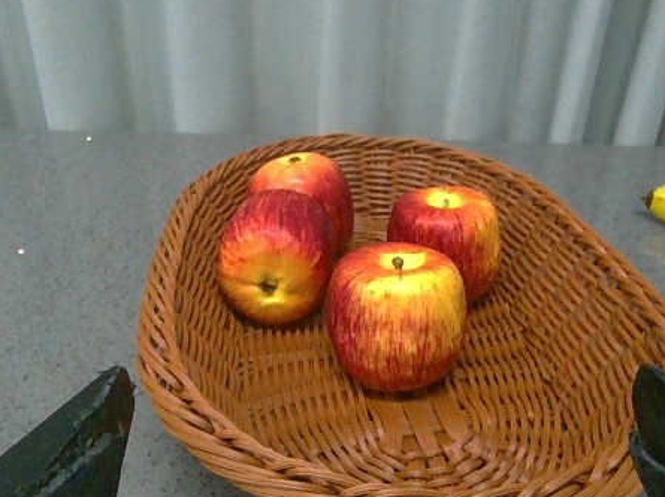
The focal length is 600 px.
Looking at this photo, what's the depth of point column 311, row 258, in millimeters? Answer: 315 millimeters
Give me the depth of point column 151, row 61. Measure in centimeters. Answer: 65.1 centimeters
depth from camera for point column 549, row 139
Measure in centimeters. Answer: 69.1 centimeters
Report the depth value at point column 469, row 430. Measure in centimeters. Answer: 27.4 centimeters
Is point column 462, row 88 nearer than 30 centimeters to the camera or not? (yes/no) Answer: no
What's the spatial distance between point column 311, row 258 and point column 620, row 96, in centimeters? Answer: 52.4 centimeters
